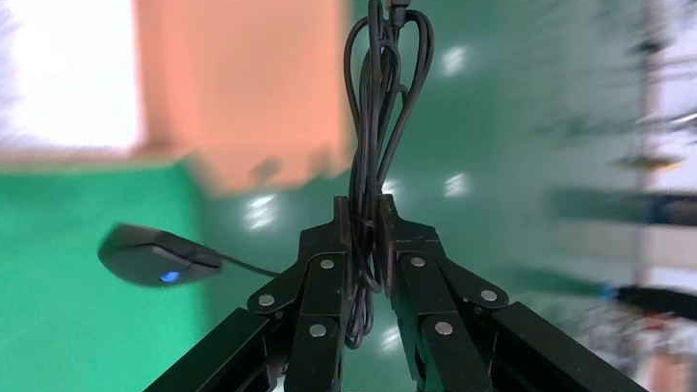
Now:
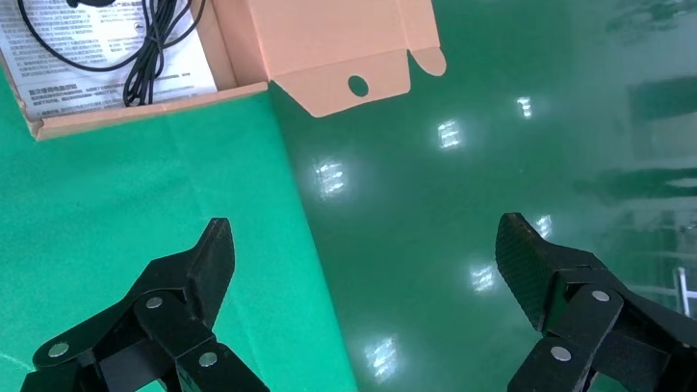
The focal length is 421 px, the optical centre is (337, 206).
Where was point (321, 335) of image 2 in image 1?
hidden
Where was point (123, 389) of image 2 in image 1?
on the gripper
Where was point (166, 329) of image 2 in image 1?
on the gripper
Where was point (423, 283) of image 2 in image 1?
hidden
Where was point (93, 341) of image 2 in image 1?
on the gripper
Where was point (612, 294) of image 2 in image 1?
on the gripper
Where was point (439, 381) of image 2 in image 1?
out of view
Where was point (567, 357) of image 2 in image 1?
on the gripper
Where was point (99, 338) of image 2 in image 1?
on the gripper
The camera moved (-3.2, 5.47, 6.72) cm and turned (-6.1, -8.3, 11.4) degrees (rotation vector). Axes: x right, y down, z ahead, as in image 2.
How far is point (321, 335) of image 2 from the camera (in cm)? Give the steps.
In image 1: hidden, so can't triangulate
Depth by eye ≈ 46.2 cm
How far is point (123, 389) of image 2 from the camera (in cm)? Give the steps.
In image 1: it moves with the camera, so can't triangulate
Depth by eye ≈ 9.7 cm
